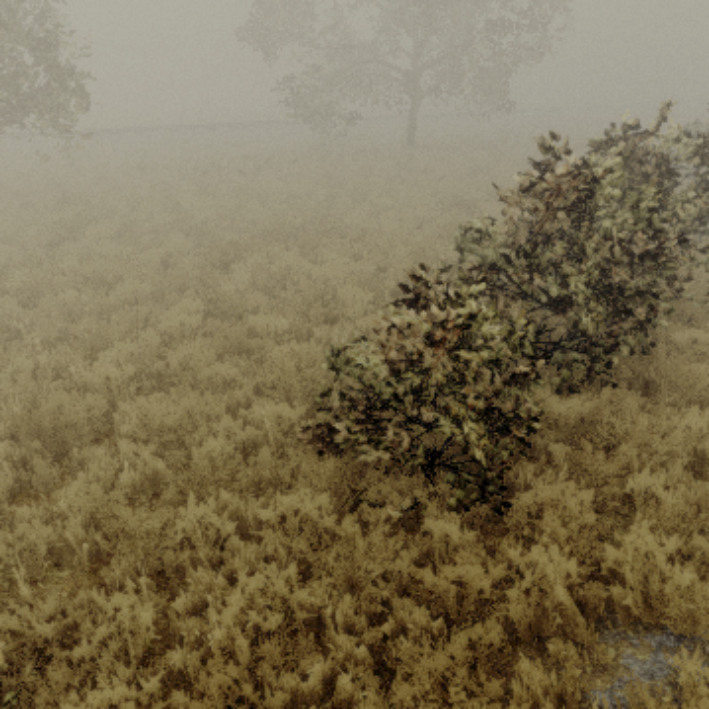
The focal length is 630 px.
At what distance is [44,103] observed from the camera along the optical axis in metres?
18.7

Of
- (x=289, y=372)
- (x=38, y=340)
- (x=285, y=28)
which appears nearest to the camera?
(x=289, y=372)

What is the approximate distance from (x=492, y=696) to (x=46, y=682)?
291cm

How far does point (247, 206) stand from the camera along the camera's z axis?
1834 centimetres

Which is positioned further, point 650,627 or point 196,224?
point 196,224

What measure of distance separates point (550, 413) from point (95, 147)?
31.6 metres

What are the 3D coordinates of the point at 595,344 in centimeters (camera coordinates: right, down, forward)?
(272, -8, 710)

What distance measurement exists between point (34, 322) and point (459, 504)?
765 cm

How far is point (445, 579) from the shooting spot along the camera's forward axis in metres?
4.36

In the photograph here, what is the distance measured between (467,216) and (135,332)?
33.8 feet

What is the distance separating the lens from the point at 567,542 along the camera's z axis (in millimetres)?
5268

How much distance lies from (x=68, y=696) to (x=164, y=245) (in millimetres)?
12042

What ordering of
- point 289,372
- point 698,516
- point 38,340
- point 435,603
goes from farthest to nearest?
1. point 38,340
2. point 289,372
3. point 698,516
4. point 435,603

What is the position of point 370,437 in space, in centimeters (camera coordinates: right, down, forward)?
(14, 76, 554)

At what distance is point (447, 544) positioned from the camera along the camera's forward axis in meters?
5.36

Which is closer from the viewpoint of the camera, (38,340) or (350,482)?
(350,482)

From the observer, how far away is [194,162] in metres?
27.9

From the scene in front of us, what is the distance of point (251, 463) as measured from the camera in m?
6.25

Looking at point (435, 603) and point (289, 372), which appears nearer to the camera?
point (435, 603)

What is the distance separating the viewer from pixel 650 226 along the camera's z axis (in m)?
7.35

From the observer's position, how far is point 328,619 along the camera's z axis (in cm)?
434

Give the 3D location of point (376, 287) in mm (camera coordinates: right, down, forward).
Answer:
(380, -1095, 11025)
